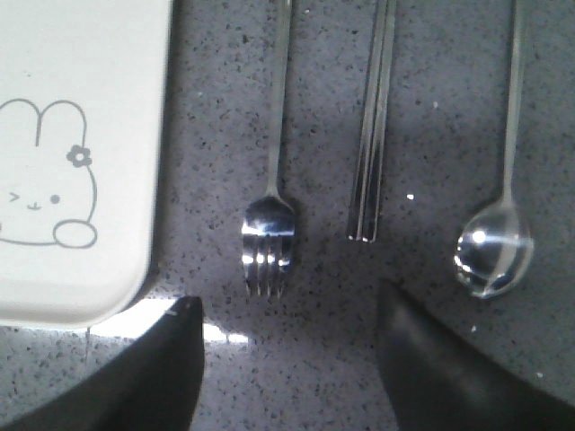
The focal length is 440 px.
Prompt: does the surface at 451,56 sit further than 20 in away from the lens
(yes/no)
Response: no

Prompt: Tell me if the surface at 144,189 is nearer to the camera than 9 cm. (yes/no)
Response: no

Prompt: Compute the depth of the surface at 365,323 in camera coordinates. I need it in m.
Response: 0.217 m

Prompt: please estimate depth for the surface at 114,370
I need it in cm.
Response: 7.9 cm

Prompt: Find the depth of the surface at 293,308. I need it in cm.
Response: 21.7 cm

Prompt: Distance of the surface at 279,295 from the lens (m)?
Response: 0.216 m

